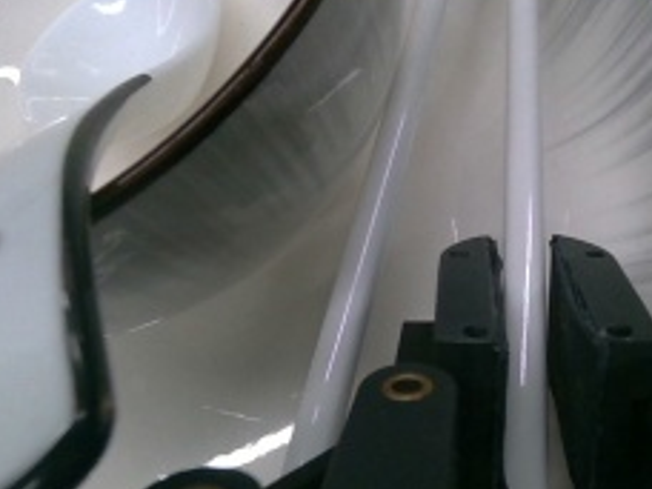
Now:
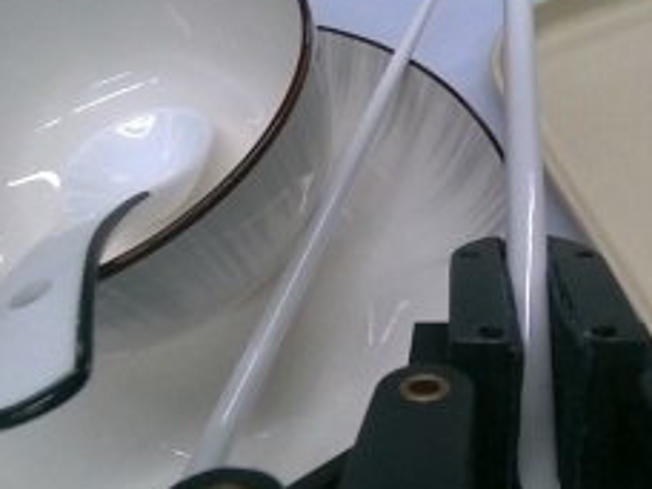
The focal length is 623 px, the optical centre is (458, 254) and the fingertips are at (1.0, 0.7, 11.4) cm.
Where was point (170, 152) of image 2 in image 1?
[165, 28]
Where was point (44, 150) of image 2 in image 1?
out of view
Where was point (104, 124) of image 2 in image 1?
out of view
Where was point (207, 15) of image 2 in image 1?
out of view
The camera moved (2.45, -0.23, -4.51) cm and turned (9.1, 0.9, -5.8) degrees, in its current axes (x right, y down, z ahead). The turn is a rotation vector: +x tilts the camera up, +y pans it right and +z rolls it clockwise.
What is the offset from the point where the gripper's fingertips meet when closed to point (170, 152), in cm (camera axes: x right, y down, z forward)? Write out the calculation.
In image 1: (165, 28)
Lens distortion: small
Without the rotation = (165, 28) rotated by (-9.1, -0.9, 5.8) degrees = (186, 106)
Parallax in y = 106 - 152 = -46 px
Pixels from centre = 106 - 254 = -148 px
Depth = (focal length * move down - pixels from centre * move ahead) / parallax = (623 * (-0.23) - (-148) * (-4.51)) / (-46) = (-143.29 - 667.48) / (-46) = -810.77 / (-46) = 17.6 cm
Right of the camera = (x - centre x) * depth / focal length = (170 - 458) * 17.6 / 623 = -8.1 cm
Down from the camera = (y - centre y) * depth / focal length = (152 - 254) * 17.6 / 623 = -2.9 cm
Offset = (right, down, depth) - fingertips = (-8.1, -2.9, 17.6) - (1.0, 0.7, 11.4) = (-9.1, -3.6, 6.2) cm
Is that point where the fingertips would close? no
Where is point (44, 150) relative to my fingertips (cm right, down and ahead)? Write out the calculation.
In image 1: out of view, so can't triangulate
Depth by eye: about 16.8 cm
Right of the camera: about -11.3 cm
Down from the camera: about -2.9 cm
Offset = (right, down, depth) - fingertips = (-11.3, -2.9, 16.8) - (1.0, 0.7, 11.4) = (-12.3, -3.6, 5.4) cm
Is that point where the fingertips would close? no
